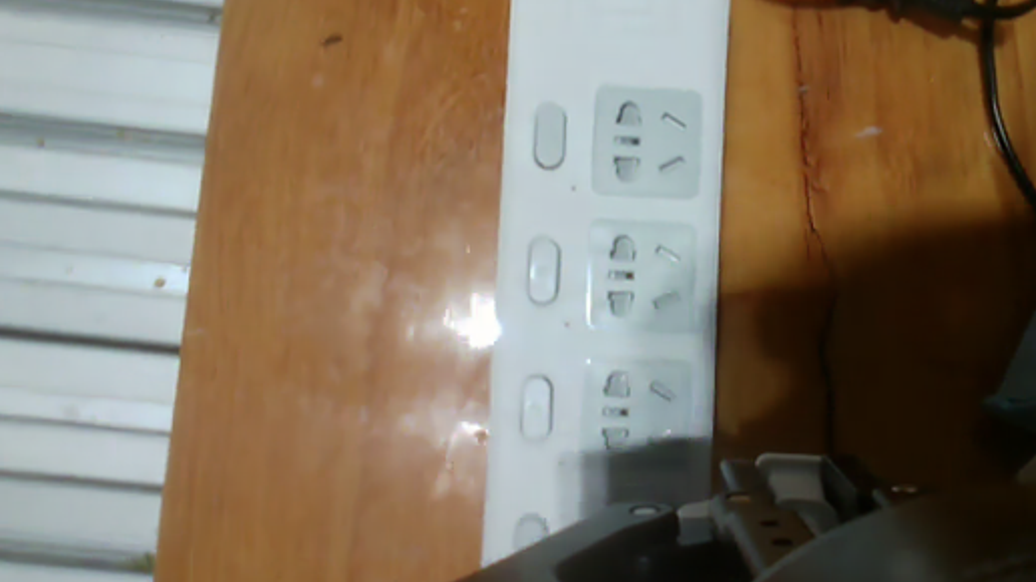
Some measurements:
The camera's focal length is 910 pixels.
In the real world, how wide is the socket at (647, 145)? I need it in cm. 3.3
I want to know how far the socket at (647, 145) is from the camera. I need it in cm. 28.5
